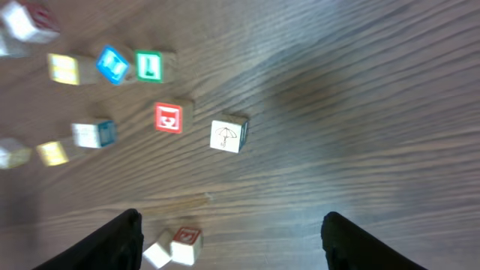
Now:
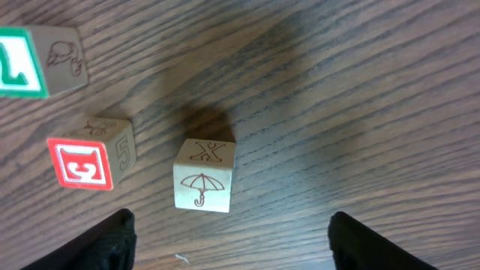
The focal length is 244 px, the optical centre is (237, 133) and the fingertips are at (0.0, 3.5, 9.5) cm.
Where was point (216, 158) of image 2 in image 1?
[235, 121]
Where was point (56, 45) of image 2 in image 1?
[168, 60]
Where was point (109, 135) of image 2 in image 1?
[183, 105]
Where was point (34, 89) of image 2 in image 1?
[157, 78]
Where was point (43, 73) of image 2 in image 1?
[162, 72]
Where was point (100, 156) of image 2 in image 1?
[178, 114]
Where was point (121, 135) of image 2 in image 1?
[188, 107]
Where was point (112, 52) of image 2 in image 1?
[191, 66]
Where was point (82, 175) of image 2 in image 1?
[167, 123]
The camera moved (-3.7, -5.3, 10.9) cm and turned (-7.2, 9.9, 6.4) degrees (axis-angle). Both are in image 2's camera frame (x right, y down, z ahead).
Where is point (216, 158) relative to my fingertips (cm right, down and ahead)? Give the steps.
Match in image 1: (235, 121)
Lens distortion: small
Without the rotation = (235, 121) rotated by (7.2, -9.9, -6.4) degrees = (189, 92)
Parallax in y = 92 − 158 = -66 px
Pixels from centre = 92 − 133 = -41 px
Depth = (focal length × move down − pixels from centre × move ahead) / parallax = (244 × (-5.3) − (-41) × 10.9) / (-66) = (-1293.2 − (-446.9)) / (-66) = -846.3 / (-66) = 12.8 cm
Right of the camera = (x − centre x) × depth / focal length = (216 − 237) × 12.8 / 244 = -1.1 cm
Down from the camera = (y − centre y) × depth / focal length = (158 − 133) × 12.8 / 244 = 1.3 cm
From the fingertips = (right, down, depth) − fingertips = (-1.1, 1.3, 12.8) − (0.0, 3.5, 9.5) = (-1.1, -2.2, 3.3) cm
Between the fingers? no
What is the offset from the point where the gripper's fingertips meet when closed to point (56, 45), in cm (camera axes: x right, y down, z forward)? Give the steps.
Match in image 1: (168, 60)
Lens distortion: small
Without the rotation = (168, 60) rotated by (7.2, -9.9, -6.4) degrees = (104, 30)
Parallax in x = 104 − 56 = 48 px
Pixels from centre = 104 − 237 = -133 px
Depth = (focal length × move right − pixels from centre × move ahead) / parallax = (244 × (-3.7) − (-133) × 10.9) / 48 = (-902.8 − (-1449.7)) / 48 = 546.9 / 48 = 11.4 cm
Right of the camera ≈ -8.6 cm
Down from the camera ≈ -4.2 cm
From the fingertips = (right, down, depth) − fingertips = (-8.6, -4.2, 11.4) − (0.0, 3.5, 9.5) = (-8.6, -7.7, 1.9) cm
Between the fingers? no
